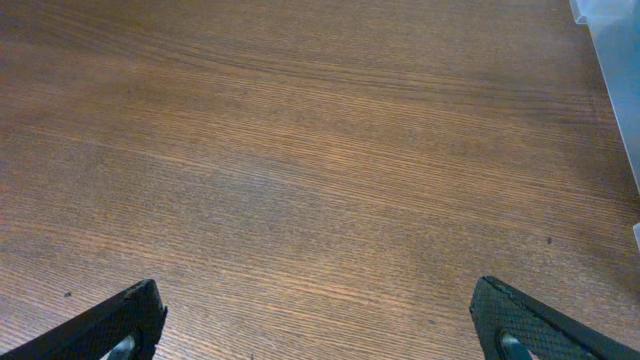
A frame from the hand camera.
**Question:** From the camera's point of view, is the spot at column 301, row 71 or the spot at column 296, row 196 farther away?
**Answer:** The spot at column 301, row 71

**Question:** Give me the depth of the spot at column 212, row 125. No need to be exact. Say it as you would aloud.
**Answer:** Twenty-eight centimetres

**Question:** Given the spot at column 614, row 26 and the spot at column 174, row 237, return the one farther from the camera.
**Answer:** The spot at column 614, row 26

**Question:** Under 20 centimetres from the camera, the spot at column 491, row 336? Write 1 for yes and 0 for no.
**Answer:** 1

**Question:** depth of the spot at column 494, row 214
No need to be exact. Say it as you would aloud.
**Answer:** Twenty-three centimetres

